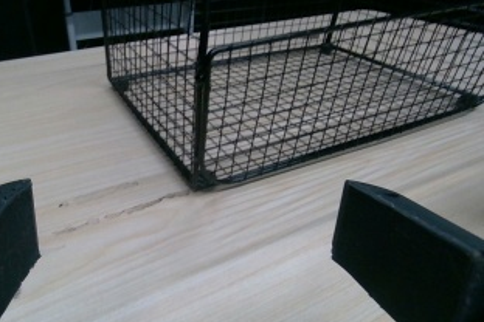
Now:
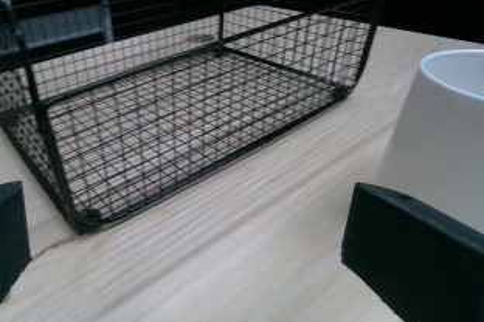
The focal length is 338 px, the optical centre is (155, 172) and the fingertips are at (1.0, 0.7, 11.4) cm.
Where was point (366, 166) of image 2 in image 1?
out of view
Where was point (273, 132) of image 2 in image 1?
[392, 128]
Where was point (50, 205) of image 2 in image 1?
[166, 161]
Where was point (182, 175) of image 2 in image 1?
[296, 153]
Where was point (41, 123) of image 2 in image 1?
[202, 69]
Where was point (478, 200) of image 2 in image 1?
out of view
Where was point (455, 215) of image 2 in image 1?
out of view
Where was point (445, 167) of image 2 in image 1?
out of view
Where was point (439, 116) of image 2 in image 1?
out of view
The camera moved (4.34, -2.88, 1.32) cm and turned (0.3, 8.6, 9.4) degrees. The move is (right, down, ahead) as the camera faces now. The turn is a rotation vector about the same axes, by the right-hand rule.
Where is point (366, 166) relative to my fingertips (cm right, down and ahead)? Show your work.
Match in image 1: out of view, so can't triangulate
Depth by eye ≈ 26.2 cm
Right of the camera ≈ 16.6 cm
Down from the camera ≈ -0.5 cm
Offset = (right, down, depth) - fingertips = (16.6, -0.5, 26.2) - (1.0, 0.7, 11.4) = (15.6, -1.2, 14.8) cm
If I closed now, would that point be between the fingertips? no
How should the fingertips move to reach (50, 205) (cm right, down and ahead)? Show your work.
Match in image 1: (166, 161)
Lens distortion: small
Without the rotation = (166, 161) rotated by (-0.3, -8.6, -9.4) degrees = (113, 165)
Parallax in x = 113 - 50 = 63 px
Pixels from centre = 113 - 155 = -42 px
Depth = (focal length * move right - pixels from centre * move ahead) / parallax = (338 * 4.34 - (-42) * 1.32) / 63 = (1466.92 - (-55.44)) / 63 = 1522.36 / 63 = 24.2 cm
Right of the camera = (x - centre x) * depth / focal length = (50 - 155) * 24.2 / 338 = -7.5 cm
Down from the camera = (y - centre y) * depth / focal length = (205 - 172) * 24.2 / 338 = 2.4 cm
Offset = (right, down, depth) - fingertips = (-7.5, 2.4, 24.2) - (1.0, 0.7, 11.4) = (-8.5, 1.7, 12.8) cm
If I closed now, would that point be between the fingertips? no
